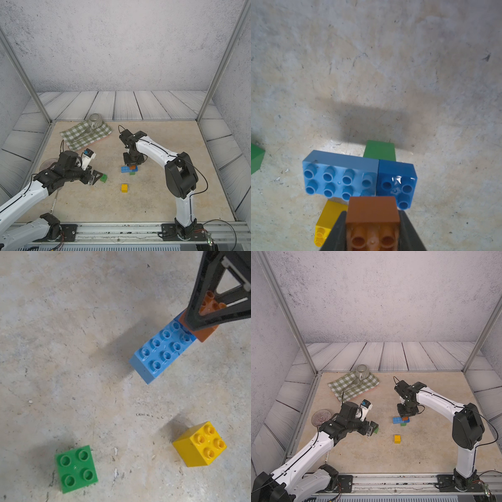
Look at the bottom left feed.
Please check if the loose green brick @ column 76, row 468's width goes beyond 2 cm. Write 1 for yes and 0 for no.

1

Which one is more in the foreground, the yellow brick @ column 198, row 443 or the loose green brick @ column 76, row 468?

the loose green brick

